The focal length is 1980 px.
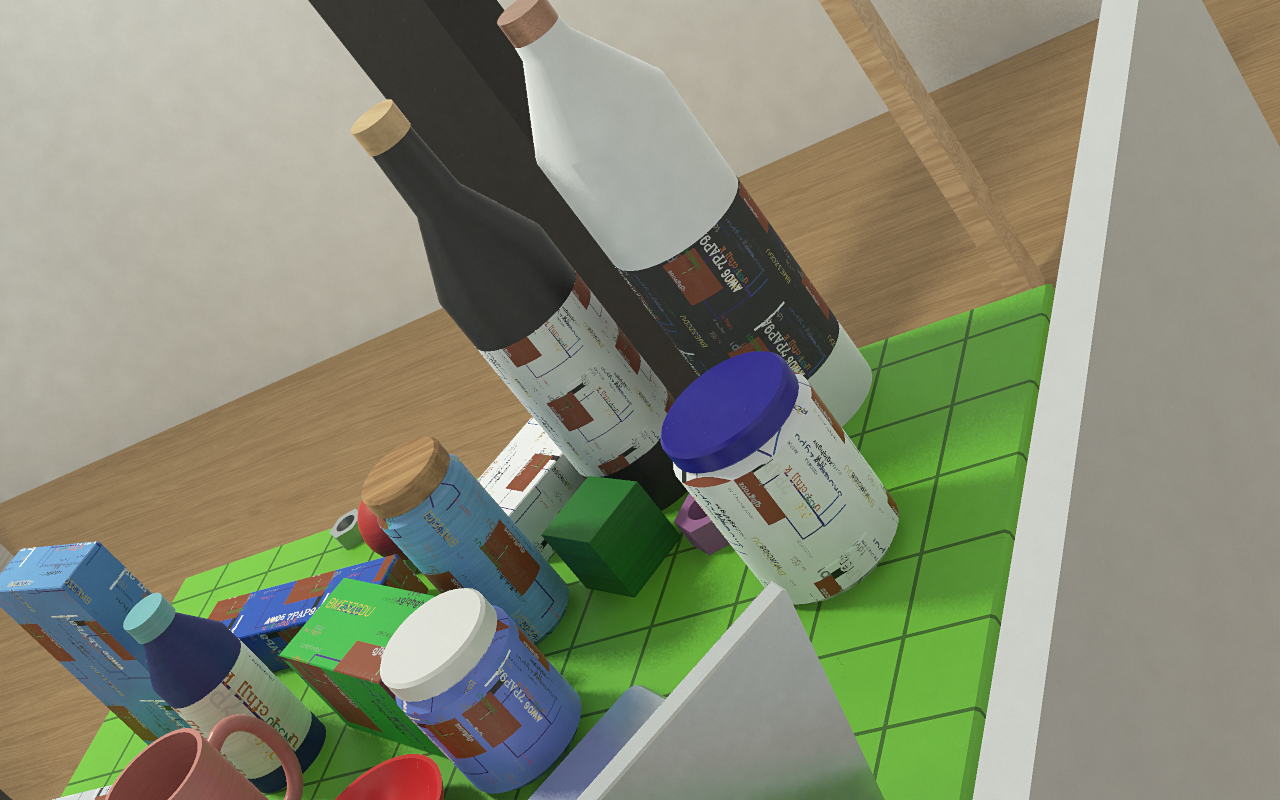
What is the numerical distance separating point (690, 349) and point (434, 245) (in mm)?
162

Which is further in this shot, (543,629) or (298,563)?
(298,563)

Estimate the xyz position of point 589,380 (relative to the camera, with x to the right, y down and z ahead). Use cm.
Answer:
(-3.0, -1.2, 118.4)

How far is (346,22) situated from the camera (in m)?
2.543

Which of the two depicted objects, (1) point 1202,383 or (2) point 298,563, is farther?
(2) point 298,563

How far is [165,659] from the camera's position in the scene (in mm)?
1205

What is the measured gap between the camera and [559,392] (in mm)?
1184

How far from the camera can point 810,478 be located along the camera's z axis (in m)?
1.023

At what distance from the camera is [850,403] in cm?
118.3

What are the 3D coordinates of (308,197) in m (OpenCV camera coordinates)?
(-0.683, -0.417, 4.071)

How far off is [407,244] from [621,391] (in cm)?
295.6

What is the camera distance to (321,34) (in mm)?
3803

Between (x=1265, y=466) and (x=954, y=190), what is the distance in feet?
6.315

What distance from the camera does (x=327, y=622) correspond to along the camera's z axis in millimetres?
1219

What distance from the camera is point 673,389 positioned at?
9.278 feet

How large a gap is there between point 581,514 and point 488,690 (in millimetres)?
156

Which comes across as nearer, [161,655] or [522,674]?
[522,674]
